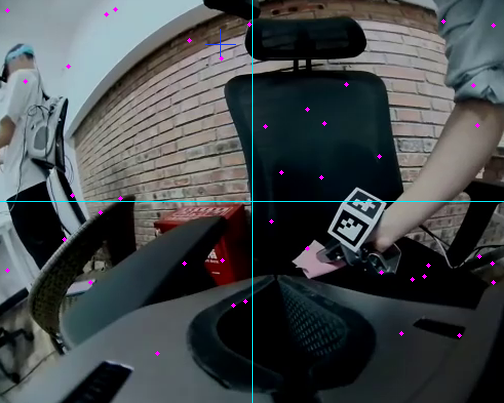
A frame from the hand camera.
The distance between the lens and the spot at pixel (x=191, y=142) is 27 in.
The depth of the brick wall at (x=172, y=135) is 28 in.
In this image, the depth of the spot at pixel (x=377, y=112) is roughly 13 in.
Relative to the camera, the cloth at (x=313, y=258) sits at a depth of 14 in.
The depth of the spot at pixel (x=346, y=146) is 14 in.
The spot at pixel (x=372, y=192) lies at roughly 13 in from the camera.
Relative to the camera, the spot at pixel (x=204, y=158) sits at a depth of 27 in.
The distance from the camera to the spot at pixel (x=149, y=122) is 29 in.
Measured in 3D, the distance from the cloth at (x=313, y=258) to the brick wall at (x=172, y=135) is 31 in.
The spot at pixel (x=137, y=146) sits 32 in from the camera.
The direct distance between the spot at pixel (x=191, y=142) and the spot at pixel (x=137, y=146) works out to 17 in.
